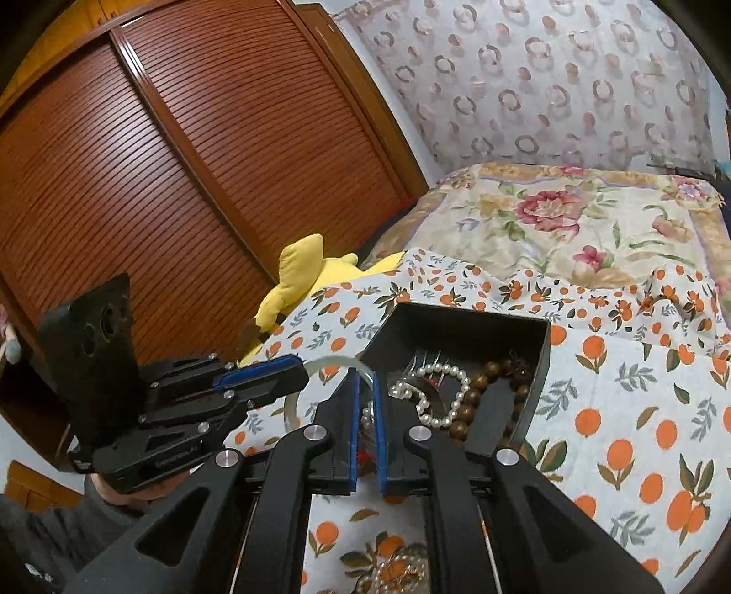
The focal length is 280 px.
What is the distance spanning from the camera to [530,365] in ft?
0.574

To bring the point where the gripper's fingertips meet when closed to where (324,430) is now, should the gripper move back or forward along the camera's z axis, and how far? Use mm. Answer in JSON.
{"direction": "back", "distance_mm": 49}

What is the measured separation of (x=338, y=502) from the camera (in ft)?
0.616

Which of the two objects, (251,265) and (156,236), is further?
(251,265)

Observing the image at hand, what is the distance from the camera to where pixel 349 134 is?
3.232ft

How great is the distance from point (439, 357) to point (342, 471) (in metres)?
0.187

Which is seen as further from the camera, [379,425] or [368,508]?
[368,508]

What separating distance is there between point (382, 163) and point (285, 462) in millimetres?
1259

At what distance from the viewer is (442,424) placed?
19.1cm

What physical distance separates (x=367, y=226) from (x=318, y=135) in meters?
0.419

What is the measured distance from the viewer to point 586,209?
2.139ft

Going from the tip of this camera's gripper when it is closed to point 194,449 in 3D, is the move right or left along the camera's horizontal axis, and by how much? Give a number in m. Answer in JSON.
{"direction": "left", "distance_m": 0.084}

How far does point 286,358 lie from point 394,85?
2.224m

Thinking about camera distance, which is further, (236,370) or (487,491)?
(236,370)

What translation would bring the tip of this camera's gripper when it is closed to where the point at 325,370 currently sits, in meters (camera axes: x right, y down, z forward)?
(-0.044, 0.034, 0.183)

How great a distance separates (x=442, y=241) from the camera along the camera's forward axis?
852 millimetres

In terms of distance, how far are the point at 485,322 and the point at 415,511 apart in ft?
0.474

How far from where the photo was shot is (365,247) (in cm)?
105.0

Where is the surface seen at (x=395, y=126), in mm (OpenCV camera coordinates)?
(245, -1392, 1821)

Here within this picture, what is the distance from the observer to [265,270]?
85.0cm

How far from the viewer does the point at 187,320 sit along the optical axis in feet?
2.413

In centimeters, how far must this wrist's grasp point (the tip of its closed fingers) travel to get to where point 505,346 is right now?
11.7

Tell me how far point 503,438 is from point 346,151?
3.616 feet

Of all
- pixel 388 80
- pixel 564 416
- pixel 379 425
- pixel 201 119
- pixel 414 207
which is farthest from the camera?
pixel 388 80

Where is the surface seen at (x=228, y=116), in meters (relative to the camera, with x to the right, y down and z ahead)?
(-0.428, -0.607, 0.663)

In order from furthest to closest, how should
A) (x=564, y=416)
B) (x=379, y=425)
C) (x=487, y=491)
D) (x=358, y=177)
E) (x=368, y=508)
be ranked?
(x=358, y=177)
(x=368, y=508)
(x=564, y=416)
(x=379, y=425)
(x=487, y=491)

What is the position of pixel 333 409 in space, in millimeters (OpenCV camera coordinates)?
(-11, 35, 94)
